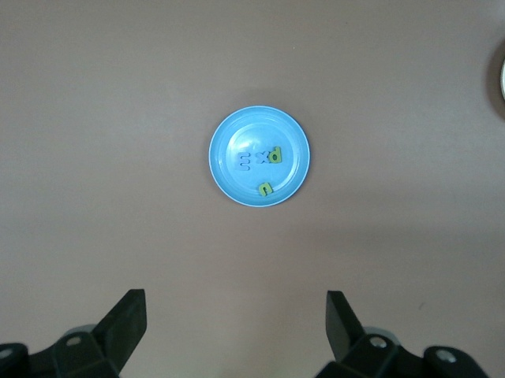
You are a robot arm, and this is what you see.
Can I get the width of the blue plate at (x=258, y=151) (m)? Answer in JSON.
Answer: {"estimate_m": 0.199}
What depth would a depth sensor at the camera report for the blue plate at (x=258, y=151) (m)? Answer in JSON.
Answer: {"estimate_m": 0.619}
